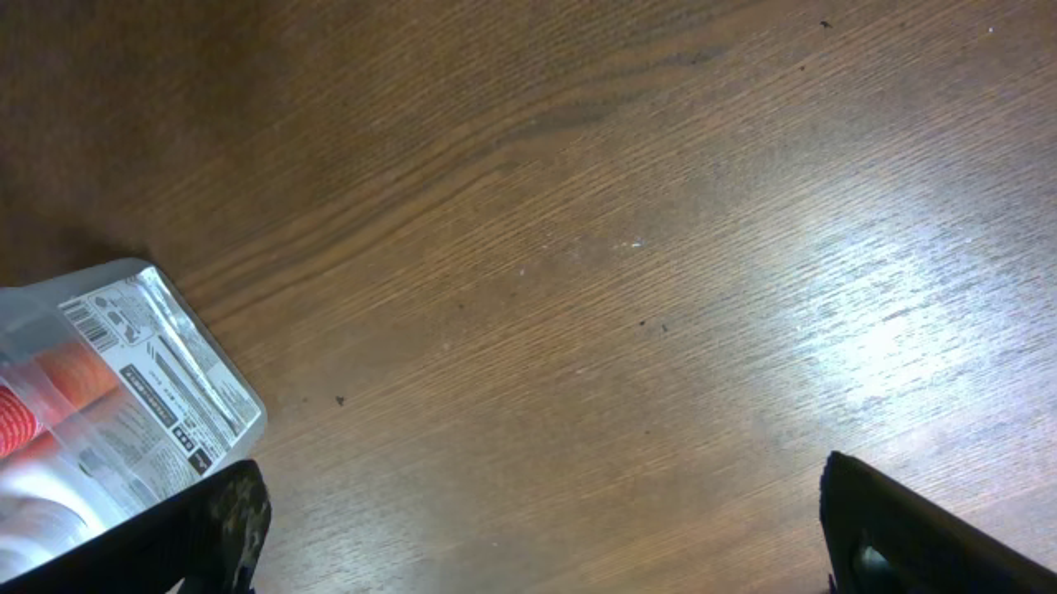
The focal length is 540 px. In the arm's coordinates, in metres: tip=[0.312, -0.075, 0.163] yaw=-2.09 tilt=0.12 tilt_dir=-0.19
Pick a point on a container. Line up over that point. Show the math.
Container: at (119, 372)
Where the gripper would land: (539, 255)
Offset right in the picture: about -0.170 m
Offset up in the picture: about -0.036 m
Picture right, in the arm's axes = (cos(yaw), sin(yaw)) = (cos(-2.09), sin(-2.09)) = (-0.496, -0.868)
Picture up, in the arm's axes = (-sin(yaw), cos(yaw)) = (0.868, -0.496)
Move = offset right * picture right + offset up * picture up = -0.170 * (-0.496, -0.868) + (-0.036) * (0.868, -0.496) = (0.053, 0.165) m
New position = tip + move = (0.312, -0.075) + (0.053, 0.165) = (0.365, 0.090) m
Length of the move = sqrt(0.053^2 + 0.165^2) = 0.173 m
Already lined up (within 0.02 m)? 0.173 >= 0.02, so no
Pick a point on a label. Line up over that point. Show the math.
Label: at (170, 438)
Where the gripper would land: (539, 255)
Offset right in the picture: about -0.152 m
Offset up in the picture: about -0.065 m
Picture right, in the arm's axes = (cos(yaw), sin(yaw)) = (cos(-2.09), sin(-2.09)) = (-0.496, -0.868)
Picture up, in the arm's axes = (-sin(yaw), cos(yaw)) = (0.868, -0.496)
Move = offset right * picture right + offset up * picture up = -0.152 * (-0.496, -0.868) + (-0.065) * (0.868, -0.496) = (0.019, 0.164) m
New position = tip + move = (0.312, -0.075) + (0.019, 0.164) = (0.331, 0.089) m
Length of the move = sqrt(0.019^2 + 0.164^2) = 0.165 m
Already lined up (within 0.02 m)? 0.165 >= 0.02, so no
